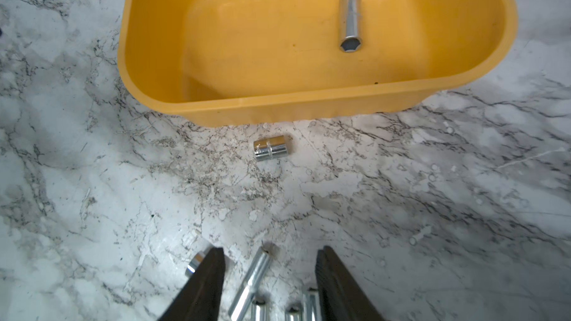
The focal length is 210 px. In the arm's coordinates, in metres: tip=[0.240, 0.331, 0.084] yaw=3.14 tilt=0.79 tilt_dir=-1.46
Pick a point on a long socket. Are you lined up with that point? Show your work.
Long socket: at (249, 286)
Where the gripper would land if lowered straight down: (281, 242)
Error right in the picture ≈ -0.023 m
Error up in the picture ≈ -0.027 m
Picture right, in the arm's axes = (cos(yaw), sin(yaw)) = (cos(3.14), sin(3.14)) = (-1.000, 0.002)
Picture up, in the arm's axes = (-sin(yaw), cos(yaw)) = (-0.002, -1.000)
Move = error right × picture right + error up × picture up = -0.023 × (-1.000, 0.002) + (-0.027) × (-0.002, -1.000) = (0.023, 0.027) m
Target = tip + move = (0.240, 0.331) + (0.023, 0.027) = (0.263, 0.358) m
Distance to move = √(0.023² + 0.027²) = 0.035 m
Lined up (within 0.02 m)? 0.035 ≥ 0.02, so no
